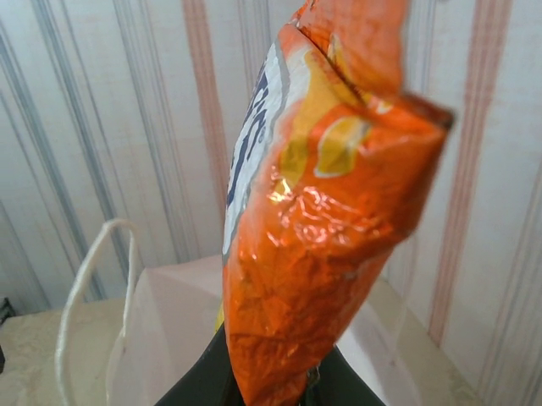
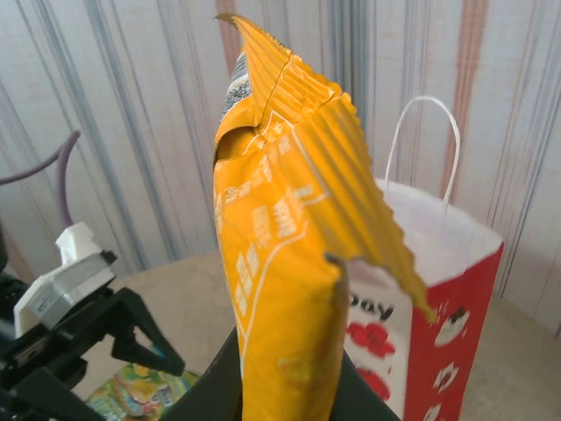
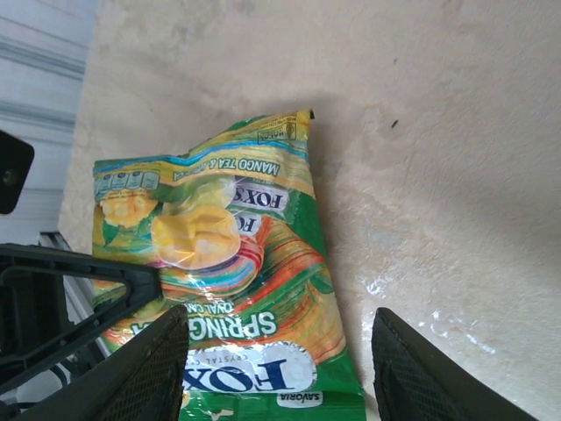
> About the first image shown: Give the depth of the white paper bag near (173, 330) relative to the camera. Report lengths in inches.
10.4 in
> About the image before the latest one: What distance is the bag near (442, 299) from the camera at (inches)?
10.2 in
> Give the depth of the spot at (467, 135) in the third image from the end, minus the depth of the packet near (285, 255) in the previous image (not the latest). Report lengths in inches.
12.1 in
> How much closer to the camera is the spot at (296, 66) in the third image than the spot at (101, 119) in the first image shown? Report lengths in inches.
14.9 in
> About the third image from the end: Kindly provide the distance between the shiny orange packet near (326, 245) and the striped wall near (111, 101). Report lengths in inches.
24.3 in
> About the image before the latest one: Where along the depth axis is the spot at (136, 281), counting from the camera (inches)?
28.2 in
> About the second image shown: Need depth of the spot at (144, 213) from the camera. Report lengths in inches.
29.9 in
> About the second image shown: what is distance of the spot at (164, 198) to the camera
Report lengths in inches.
30.0 in
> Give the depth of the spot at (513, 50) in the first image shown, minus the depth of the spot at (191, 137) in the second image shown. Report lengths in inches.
-17.0 in
